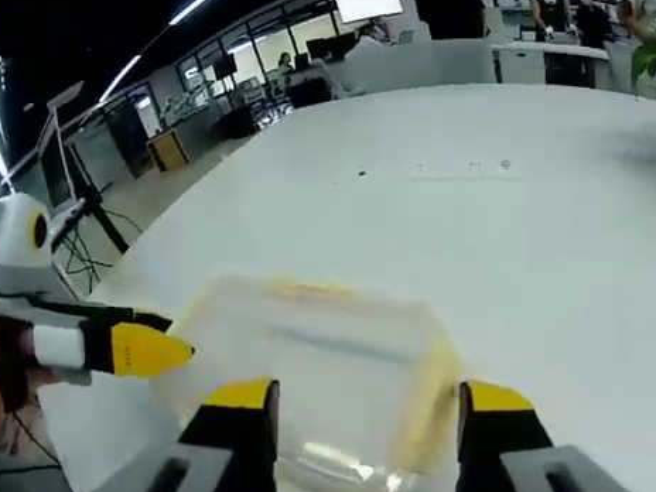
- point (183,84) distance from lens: 519.0 cm
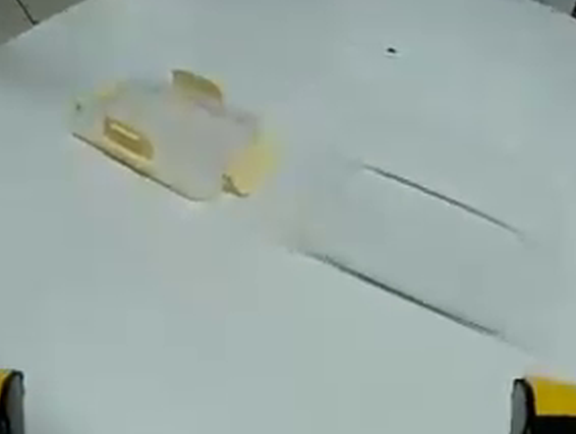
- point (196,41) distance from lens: 49.6 cm
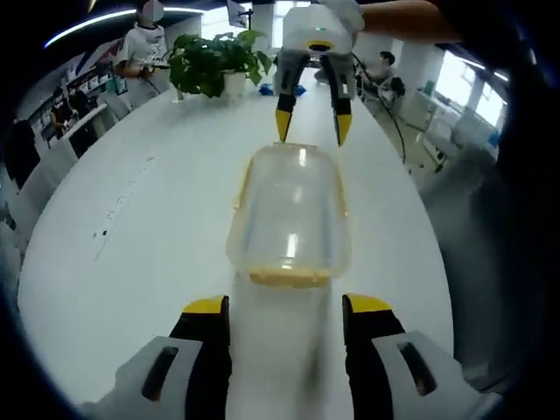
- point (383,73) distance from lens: 218.7 cm
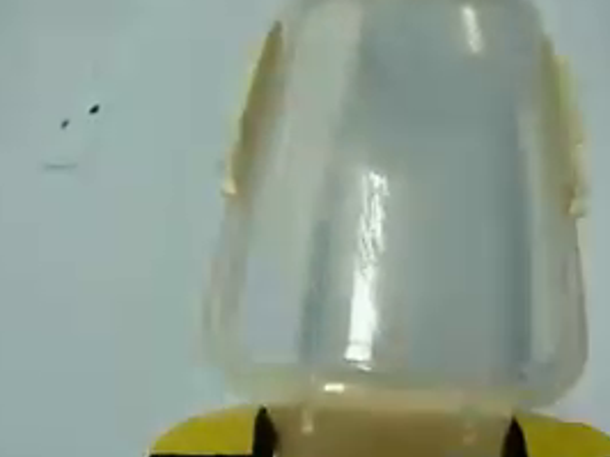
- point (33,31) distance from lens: 49.6 cm
